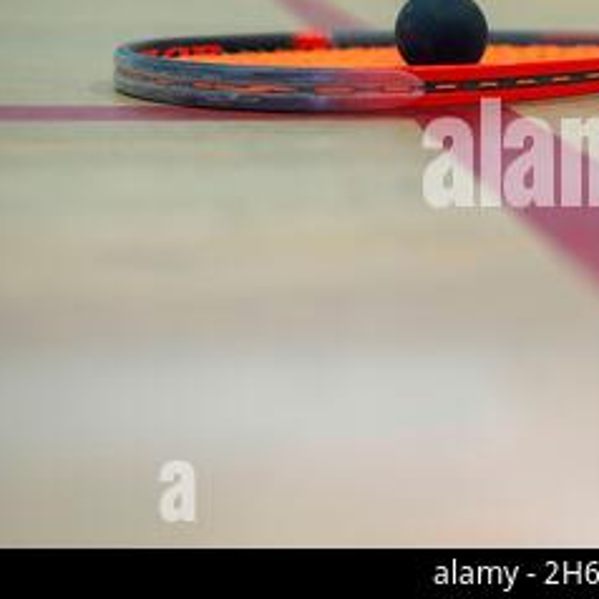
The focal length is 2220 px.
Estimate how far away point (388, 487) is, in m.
0.65
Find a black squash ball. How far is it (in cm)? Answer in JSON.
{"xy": [441, 28], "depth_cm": 107.3}
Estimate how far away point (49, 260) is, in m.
0.79
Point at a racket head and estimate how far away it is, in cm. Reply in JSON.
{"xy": [373, 71], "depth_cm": 103.1}
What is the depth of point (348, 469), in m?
0.66
